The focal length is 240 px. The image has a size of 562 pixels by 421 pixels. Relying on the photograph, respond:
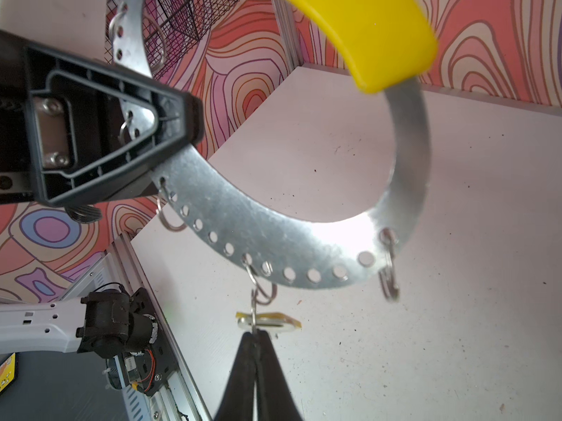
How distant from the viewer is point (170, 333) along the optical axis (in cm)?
44.4

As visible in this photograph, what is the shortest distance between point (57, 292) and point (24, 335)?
1.306 feet

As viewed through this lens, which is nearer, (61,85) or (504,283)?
(61,85)

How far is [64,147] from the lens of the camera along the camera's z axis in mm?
95

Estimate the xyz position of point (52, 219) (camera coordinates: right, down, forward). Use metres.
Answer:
(-0.541, 0.020, 0.493)

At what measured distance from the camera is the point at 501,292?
1.134ft

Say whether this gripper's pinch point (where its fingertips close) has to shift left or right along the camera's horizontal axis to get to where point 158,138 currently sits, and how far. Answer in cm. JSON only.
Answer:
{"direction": "left", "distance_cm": 3.4}

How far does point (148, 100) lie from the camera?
0.08 meters

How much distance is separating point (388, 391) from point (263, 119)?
61.6 centimetres

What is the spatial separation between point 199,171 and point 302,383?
368 millimetres

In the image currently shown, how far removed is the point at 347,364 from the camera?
34.8 centimetres

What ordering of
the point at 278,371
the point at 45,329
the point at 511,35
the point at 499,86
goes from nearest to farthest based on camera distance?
the point at 278,371, the point at 45,329, the point at 511,35, the point at 499,86

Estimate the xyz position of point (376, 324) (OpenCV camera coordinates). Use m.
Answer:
(0.134, 0.155, 0.363)

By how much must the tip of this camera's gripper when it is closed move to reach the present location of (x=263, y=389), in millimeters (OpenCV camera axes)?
(8, -4, -29)

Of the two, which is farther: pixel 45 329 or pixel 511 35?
pixel 511 35

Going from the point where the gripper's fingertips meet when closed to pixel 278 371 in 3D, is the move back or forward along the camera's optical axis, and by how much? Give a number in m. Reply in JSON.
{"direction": "back", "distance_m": 0.022}

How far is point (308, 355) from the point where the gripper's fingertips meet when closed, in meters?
0.32

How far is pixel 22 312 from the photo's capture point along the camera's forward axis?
27.7 centimetres

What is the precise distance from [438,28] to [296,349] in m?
0.61

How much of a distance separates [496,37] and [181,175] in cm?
60.4

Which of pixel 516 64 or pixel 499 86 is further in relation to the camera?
pixel 499 86

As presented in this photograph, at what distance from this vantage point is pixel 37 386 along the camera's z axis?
0.46 meters

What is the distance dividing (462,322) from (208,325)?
0.39 meters

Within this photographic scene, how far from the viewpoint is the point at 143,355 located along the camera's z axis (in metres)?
0.42

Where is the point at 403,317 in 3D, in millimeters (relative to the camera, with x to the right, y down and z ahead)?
(169, 142, 359)

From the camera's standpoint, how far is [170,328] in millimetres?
448

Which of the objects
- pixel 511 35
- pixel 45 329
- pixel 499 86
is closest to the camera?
pixel 45 329
